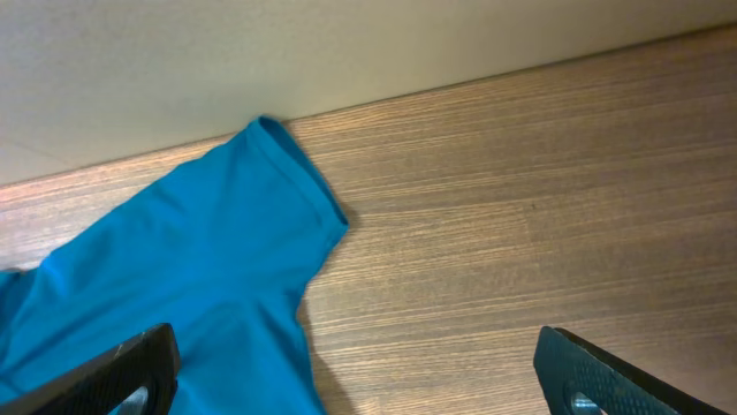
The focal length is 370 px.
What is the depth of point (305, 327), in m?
0.352
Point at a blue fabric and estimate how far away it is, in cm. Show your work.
Pixel: (203, 255)
Endpoints: (39, 266), (320, 266)
Size in the image = 320 − 39 = 281 px
True size ≈ 29.7 cm
Depth = focal length × true size / size in the image = 370 × 29.7 / 281 = 39.1 cm
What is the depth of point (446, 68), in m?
0.360
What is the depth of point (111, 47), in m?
0.250
